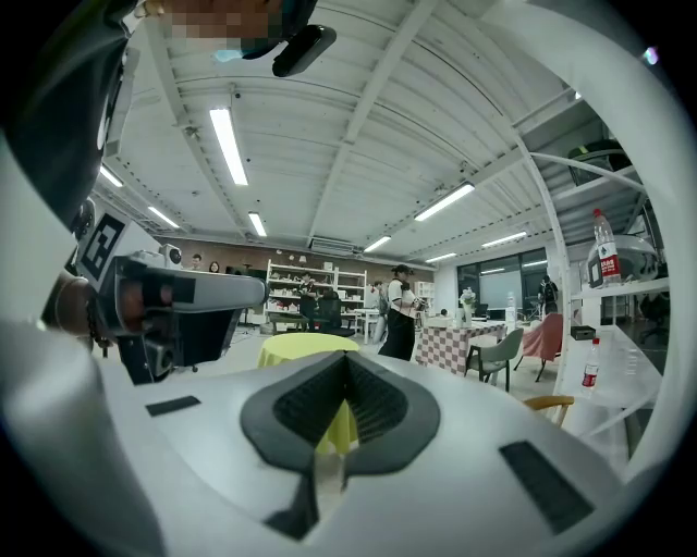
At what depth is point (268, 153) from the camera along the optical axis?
74.87 inches

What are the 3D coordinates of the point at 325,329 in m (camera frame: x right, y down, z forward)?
(-0.400, 0.975, 2.777)

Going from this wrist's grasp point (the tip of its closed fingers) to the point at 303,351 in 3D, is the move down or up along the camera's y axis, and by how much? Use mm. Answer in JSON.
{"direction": "down", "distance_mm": 385}

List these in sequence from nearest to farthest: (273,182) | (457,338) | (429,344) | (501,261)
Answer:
(457,338)
(429,344)
(273,182)
(501,261)

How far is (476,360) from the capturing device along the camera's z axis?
120.2cm

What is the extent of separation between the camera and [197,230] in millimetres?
4168

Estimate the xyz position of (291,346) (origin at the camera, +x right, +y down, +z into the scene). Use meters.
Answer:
(-0.342, 0.443, 0.920)

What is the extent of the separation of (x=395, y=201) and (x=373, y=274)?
2.98 metres

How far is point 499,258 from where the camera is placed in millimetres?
4072

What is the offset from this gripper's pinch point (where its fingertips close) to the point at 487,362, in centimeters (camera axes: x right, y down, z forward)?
(126.4, 75.6, 100.6)

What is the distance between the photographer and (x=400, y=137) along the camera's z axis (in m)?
1.61

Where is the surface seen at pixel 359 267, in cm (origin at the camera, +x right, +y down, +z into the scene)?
(40.3, -21.3, 551.3)

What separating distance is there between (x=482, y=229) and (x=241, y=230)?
6483 mm

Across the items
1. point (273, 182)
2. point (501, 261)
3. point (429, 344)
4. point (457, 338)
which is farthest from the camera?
point (501, 261)

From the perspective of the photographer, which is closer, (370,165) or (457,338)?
(457,338)

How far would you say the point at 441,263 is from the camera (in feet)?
17.44

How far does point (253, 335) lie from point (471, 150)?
5.39 m

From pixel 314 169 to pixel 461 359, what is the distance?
9.931 feet

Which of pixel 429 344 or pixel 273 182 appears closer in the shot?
pixel 429 344

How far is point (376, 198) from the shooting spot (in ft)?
9.63

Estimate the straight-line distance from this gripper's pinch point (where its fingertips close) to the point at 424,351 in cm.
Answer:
205.2

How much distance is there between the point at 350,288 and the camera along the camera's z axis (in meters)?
5.13

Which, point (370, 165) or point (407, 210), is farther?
point (407, 210)

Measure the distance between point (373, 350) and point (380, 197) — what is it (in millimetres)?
3012

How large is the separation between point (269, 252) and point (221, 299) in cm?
533.0

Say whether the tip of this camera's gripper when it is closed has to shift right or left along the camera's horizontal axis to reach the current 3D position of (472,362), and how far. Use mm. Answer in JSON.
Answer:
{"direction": "right", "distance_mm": 1161}

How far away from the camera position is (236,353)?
2319mm
